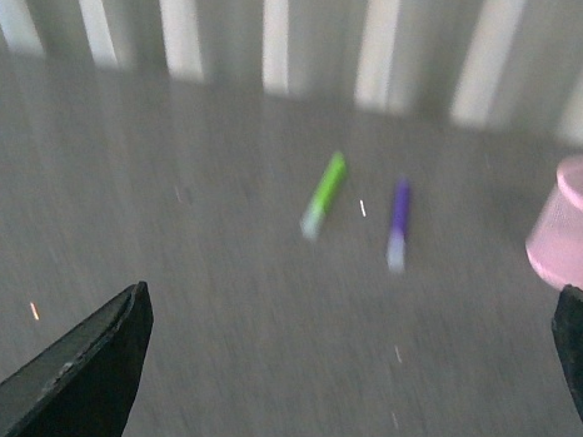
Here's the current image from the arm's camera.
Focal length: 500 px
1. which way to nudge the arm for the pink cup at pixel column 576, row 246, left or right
Right.
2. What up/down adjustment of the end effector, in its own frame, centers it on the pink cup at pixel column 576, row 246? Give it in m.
0.19 m down.
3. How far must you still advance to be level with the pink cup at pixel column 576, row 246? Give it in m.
0.28 m.
